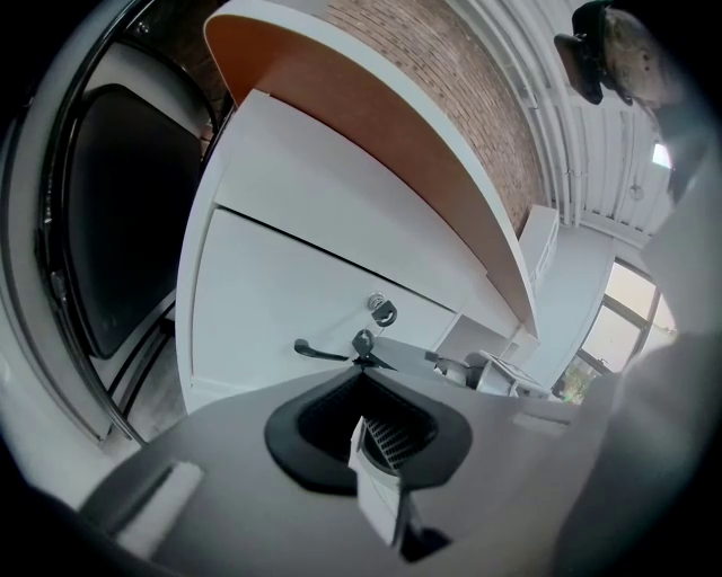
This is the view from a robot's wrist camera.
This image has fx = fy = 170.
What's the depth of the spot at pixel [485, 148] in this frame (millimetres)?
~799 millimetres
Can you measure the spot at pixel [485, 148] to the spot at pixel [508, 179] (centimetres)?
~42.7 centimetres
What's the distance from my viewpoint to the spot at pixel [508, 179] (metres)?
~1.003 metres
